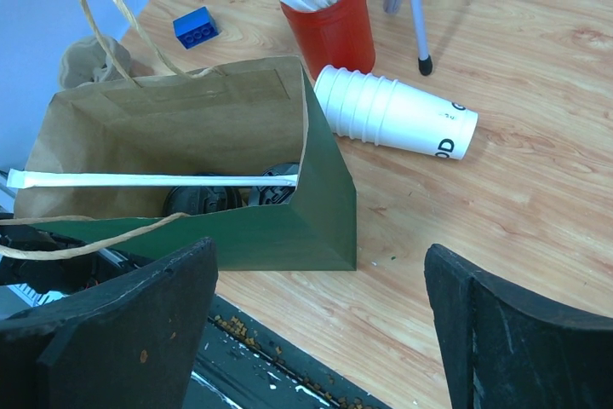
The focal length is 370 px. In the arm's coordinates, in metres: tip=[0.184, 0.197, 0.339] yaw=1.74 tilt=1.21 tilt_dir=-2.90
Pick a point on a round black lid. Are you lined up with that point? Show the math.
Round black lid: at (200, 198)
Where the gripper would land if lowered straight down: (383, 299)
Error right in the picture ≈ -0.184 m
Error up in the picture ≈ 0.099 m
Picture right, in the arm's axes = (cos(yaw), sin(yaw)) = (cos(1.74), sin(1.74)) = (-0.168, 0.986)
Picture up, in the arm's axes = (-sin(yaw), cos(yaw)) = (-0.986, -0.168)
Move = error right × picture right + error up × picture up = -0.184 × (-0.168, 0.986) + 0.099 × (-0.986, -0.168) = (-0.067, -0.198) m
New position = tip + move = (0.184, 0.197) + (-0.067, -0.198) = (0.117, -0.001) m
Distance to move = √((-0.067)² + (-0.198)²) = 0.209 m
Lined up (within 0.02 m)? 0.209 ≥ 0.02, so no
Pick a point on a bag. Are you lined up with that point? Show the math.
Bag: at (258, 244)
Where the gripper would land if lowered straight down: (383, 299)
Error right in the picture ≈ -0.098 m
Error up in the picture ≈ 0.039 m
Picture right, in the arm's axes = (cos(yaw), sin(yaw)) = (cos(1.74), sin(1.74)) = (-0.168, 0.986)
Picture up, in the arm's axes = (-sin(yaw), cos(yaw)) = (-0.986, -0.168)
Move = error right × picture right + error up × picture up = -0.098 × (-0.168, 0.986) + 0.039 × (-0.986, -0.168) = (-0.022, -0.103) m
New position = tip + move = (0.184, 0.197) + (-0.022, -0.103) = (0.162, 0.094) m
Distance to move = √((-0.022)² + (-0.103)²) = 0.105 m
Lined up (within 0.02 m)? 0.105 ≥ 0.02, so no
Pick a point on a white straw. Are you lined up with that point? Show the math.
White straw: at (147, 181)
Where the gripper would land if lowered straight down: (383, 299)
Error right in the picture ≈ -0.178 m
Error up in the picture ≈ 0.084 m
Picture right, in the arm's axes = (cos(yaw), sin(yaw)) = (cos(1.74), sin(1.74)) = (-0.168, 0.986)
Picture up, in the arm's axes = (-sin(yaw), cos(yaw)) = (-0.986, -0.168)
Move = error right × picture right + error up × picture up = -0.178 × (-0.168, 0.986) + 0.084 × (-0.986, -0.168) = (-0.053, -0.190) m
New position = tip + move = (0.184, 0.197) + (-0.053, -0.190) = (0.131, 0.007) m
Distance to move = √((-0.053)² + (-0.190)²) = 0.197 m
Lined up (within 0.02 m)? 0.197 ≥ 0.02, so no
